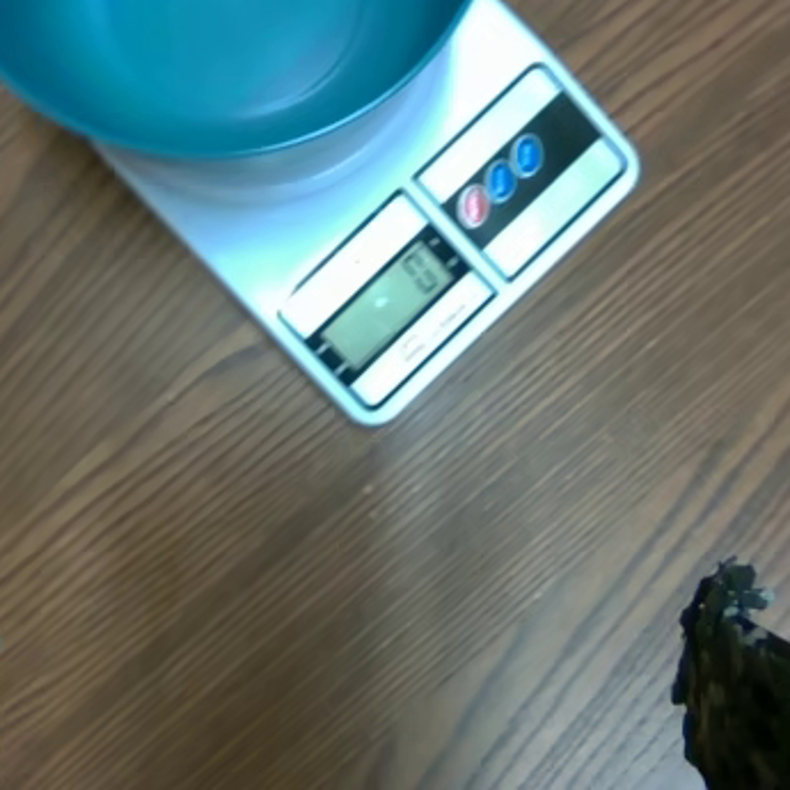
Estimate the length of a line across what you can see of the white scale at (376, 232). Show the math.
True span ≈ 15.2 cm
Edges: (234, 293), (521, 24)
Span in the image = √((521 - 234)² + (293 - 24)²) = 393 px
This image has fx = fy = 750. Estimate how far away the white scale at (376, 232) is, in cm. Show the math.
Depth = focal length · true span / span in the image = 750 · 15.2 / 393 = 29.0 cm
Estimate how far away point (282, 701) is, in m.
0.295
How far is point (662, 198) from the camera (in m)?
0.304
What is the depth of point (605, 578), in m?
0.297
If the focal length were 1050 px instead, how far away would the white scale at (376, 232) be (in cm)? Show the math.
Depth = focal length · true span / span in the image = 1050 · 15.2 / 393 = 40.6 cm
